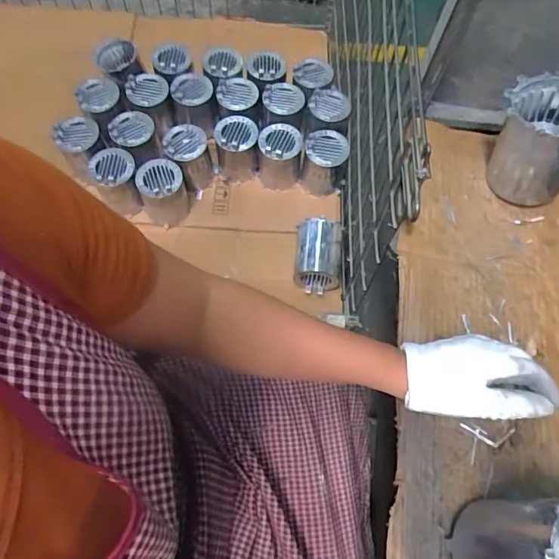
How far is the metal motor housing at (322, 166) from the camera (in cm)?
100.0
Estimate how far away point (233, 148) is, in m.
0.965
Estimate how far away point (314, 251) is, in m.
0.874
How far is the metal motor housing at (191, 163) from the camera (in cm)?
99.9
